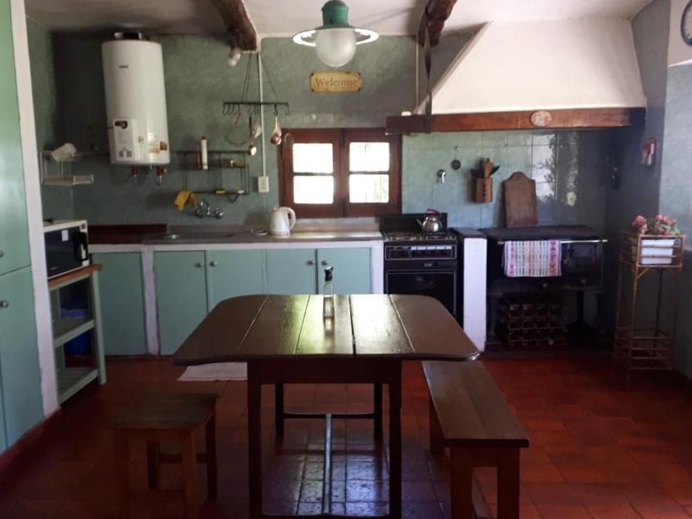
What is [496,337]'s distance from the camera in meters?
4.79

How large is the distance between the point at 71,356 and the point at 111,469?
167 centimetres

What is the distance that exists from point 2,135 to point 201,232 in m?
2.19

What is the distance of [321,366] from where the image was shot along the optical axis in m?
2.11

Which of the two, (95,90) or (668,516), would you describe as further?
(95,90)

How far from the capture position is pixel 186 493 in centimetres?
224

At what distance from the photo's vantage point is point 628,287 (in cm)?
441

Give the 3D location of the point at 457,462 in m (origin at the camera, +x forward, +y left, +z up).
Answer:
(2.15, -0.40, -0.73)

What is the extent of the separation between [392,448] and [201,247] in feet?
8.73

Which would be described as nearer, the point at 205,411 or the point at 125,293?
the point at 205,411

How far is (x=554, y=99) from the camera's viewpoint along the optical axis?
420cm

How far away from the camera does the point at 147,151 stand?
4.32 metres

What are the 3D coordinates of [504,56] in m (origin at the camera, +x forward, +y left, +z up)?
(4.32, -1.14, 1.47)

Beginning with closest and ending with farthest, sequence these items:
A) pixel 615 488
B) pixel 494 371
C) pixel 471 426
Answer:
pixel 471 426, pixel 615 488, pixel 494 371

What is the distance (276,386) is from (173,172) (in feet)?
7.99

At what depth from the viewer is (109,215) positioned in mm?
4833

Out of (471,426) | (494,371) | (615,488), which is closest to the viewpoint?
(471,426)

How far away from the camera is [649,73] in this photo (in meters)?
4.15

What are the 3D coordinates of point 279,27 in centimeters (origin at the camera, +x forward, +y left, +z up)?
(456, 52, 180)

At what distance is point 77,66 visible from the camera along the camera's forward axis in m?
4.64

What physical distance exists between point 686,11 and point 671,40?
0.68ft

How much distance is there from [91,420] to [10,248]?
1.13 m

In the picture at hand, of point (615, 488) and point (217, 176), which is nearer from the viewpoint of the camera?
point (615, 488)
